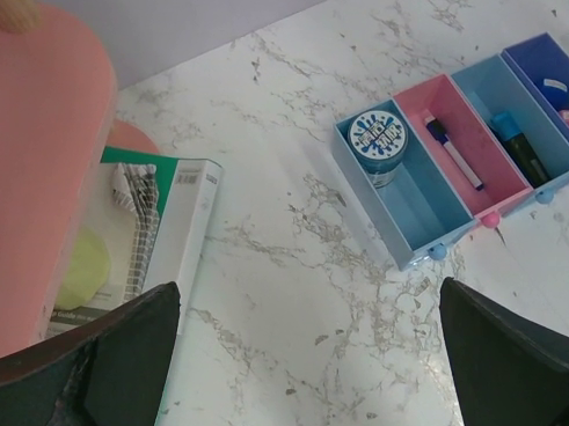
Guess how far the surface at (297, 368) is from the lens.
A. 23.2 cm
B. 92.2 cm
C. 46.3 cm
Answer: C
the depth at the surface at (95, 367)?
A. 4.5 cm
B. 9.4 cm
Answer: B
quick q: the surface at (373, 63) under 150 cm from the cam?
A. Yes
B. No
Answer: A
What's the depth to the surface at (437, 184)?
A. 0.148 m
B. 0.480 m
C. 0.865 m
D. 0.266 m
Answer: B
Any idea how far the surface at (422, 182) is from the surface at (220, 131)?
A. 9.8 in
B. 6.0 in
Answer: A
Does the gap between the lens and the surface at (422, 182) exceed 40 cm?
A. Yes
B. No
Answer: A
